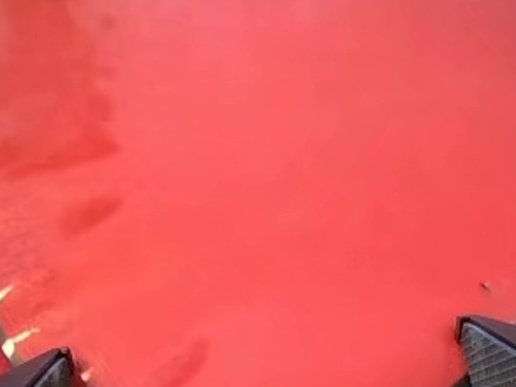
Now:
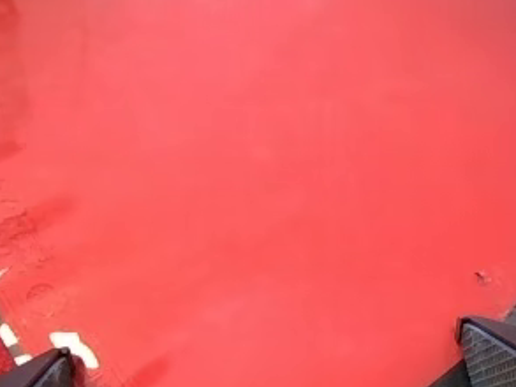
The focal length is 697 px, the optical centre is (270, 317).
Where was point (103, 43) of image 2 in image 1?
[107, 61]
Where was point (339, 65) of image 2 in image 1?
[340, 78]
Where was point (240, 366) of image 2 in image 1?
[244, 380]
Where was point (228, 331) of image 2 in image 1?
[232, 345]
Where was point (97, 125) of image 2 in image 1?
[103, 143]
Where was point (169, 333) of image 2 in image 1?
[174, 347]
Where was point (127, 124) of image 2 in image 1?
[132, 140]
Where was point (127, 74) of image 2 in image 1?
[132, 92]
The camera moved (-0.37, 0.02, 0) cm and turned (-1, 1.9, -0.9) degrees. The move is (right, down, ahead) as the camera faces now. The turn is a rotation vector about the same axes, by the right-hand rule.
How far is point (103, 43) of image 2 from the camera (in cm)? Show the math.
In image 1: (107, 61)
Lens distortion: small
Corrected for the turn = (107, 61) rotated by (1, -1.9, 0.9) degrees = (85, 42)
Shift in x = 85 - 103 = -18 px
Pixels from centre = 85 - 270 = -185 px
Depth = (focal length × move right - pixels from centre × move ahead) / shift = (697 × (-0.37) - (-185) × 0) / (-18) = (-257.89 - 0) / (-18) = -257.89 / (-18) = 14.3 cm
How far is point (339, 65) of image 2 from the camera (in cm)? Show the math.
In image 1: (340, 78)
Lens distortion: small
Corrected for the turn = (340, 78) rotated by (1, -1.9, 0.9) degrees = (321, 66)
Shift in x = 321 - 339 = -18 px
Pixels from centre = 321 - 270 = 51 px
Depth = (focal length × move right - pixels from centre × move ahead) / shift = (697 × (-0.37) - 51 × 0) / (-18) = (-257.89 - 0) / (-18) = -257.89 / (-18) = 14.3 cm
